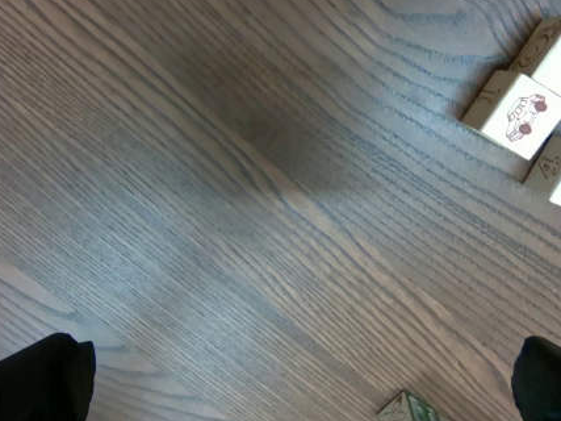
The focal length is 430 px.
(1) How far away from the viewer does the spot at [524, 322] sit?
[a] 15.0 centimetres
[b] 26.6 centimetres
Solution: b
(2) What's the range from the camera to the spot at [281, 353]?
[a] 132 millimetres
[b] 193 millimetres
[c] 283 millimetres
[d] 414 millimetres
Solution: c
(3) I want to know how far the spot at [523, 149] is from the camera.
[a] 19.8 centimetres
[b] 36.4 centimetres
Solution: a
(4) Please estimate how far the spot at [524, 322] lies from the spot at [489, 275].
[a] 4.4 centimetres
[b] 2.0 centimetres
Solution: a
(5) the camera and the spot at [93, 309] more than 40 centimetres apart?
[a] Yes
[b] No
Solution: b
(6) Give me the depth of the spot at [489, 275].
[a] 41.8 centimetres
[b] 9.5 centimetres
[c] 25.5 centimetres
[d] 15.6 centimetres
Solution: c
